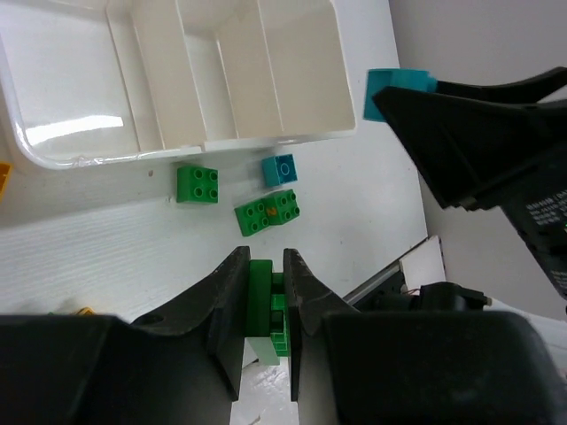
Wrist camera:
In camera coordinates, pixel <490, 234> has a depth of 68.5 centimetres.
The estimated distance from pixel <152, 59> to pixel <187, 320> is 26.9 centimetres.
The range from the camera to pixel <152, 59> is 27.9 centimetres.
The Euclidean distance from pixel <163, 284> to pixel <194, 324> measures 24.6 centimetres.
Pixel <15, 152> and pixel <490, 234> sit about 74.9 centimetres from each other.
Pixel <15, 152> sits 22.5 centimetres from the camera.
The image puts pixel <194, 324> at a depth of 6.7 centimetres.
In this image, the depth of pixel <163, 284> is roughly 29.5 centimetres.
